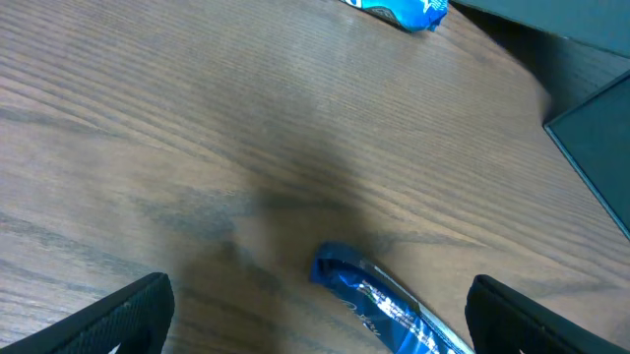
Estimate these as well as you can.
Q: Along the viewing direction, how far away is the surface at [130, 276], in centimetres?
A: The surface at [130, 276] appears at a camera distance of 17.2cm.
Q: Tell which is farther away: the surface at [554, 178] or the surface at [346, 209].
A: In terms of distance to the camera, between the surface at [554, 178] and the surface at [346, 209] the larger belongs to the surface at [554, 178].
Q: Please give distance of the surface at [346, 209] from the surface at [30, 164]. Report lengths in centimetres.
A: From the surface at [346, 209] to the surface at [30, 164] it is 18.8cm.
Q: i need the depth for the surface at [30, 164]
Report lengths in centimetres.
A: The camera is separated from the surface at [30, 164] by 18.0cm.
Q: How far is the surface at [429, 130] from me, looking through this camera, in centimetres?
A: Seen from the camera, the surface at [429, 130] lies at a depth of 25.7cm.
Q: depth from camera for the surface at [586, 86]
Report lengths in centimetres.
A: The depth of the surface at [586, 86] is 32.8cm.
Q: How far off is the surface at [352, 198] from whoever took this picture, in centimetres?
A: From where the picture was taken, the surface at [352, 198] is about 21.9cm away.
